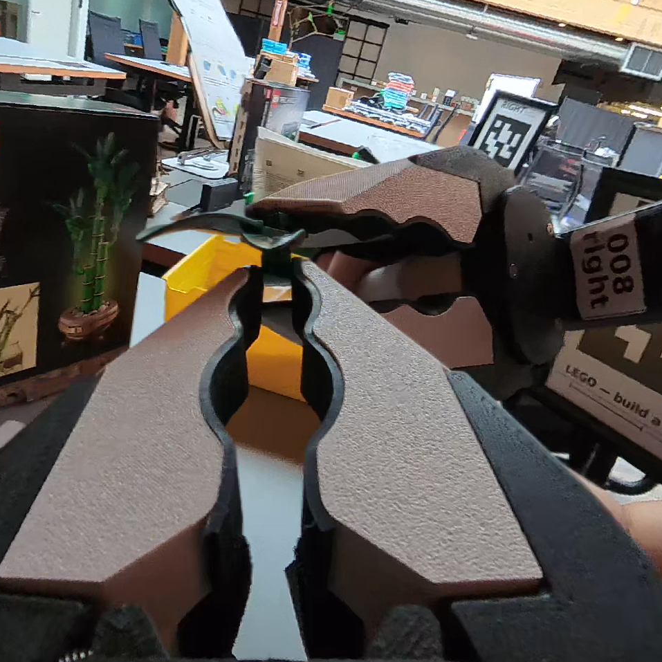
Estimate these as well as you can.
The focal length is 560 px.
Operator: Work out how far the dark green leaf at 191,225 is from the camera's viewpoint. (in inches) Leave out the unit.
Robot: 5.0
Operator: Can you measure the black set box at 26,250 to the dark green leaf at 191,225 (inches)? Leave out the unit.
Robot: 14.7
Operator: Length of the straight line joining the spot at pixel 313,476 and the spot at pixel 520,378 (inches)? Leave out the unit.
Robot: 6.6
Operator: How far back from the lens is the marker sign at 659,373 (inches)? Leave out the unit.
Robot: 25.9
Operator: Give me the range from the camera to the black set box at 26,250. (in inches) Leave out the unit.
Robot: 17.0
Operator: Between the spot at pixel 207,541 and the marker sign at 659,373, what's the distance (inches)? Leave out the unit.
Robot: 27.5
